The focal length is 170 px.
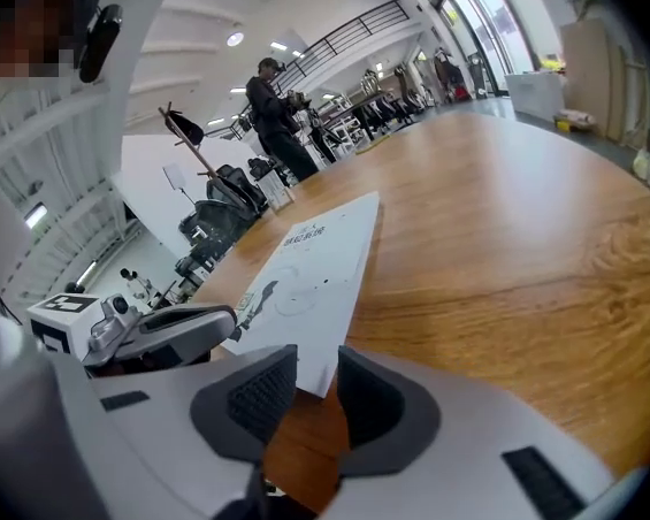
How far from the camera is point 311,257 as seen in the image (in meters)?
0.23

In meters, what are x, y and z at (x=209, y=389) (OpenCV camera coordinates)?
(-0.039, 0.045, 0.044)

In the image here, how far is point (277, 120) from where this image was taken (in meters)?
1.26

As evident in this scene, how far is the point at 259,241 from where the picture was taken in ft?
1.60

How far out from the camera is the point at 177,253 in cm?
235.8

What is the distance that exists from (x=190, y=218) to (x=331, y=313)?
3.36 m

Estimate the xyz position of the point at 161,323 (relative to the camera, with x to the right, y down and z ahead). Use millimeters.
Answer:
(-158, 63, 122)

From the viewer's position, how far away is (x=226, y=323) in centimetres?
13.3

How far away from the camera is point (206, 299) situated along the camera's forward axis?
1.290 feet

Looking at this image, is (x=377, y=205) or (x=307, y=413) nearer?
(x=307, y=413)

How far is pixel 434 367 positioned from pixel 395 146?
1.894 ft

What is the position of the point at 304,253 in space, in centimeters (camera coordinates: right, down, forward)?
(-3.0, -0.9, 25.0)

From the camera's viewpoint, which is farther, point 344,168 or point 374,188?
point 344,168

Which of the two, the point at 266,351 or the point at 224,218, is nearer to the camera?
the point at 266,351

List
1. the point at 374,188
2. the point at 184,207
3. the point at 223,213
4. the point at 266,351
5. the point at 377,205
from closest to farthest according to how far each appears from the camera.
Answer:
the point at 266,351 < the point at 377,205 < the point at 374,188 < the point at 223,213 < the point at 184,207

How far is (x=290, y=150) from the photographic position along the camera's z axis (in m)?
1.41

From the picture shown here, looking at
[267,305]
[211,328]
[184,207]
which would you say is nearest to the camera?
[211,328]

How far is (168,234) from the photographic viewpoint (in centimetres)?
227.0

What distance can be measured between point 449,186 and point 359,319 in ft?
0.64

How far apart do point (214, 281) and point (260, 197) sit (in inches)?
93.32

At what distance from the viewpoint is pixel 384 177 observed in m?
0.31

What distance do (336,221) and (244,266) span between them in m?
0.26

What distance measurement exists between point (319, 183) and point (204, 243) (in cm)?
133.5
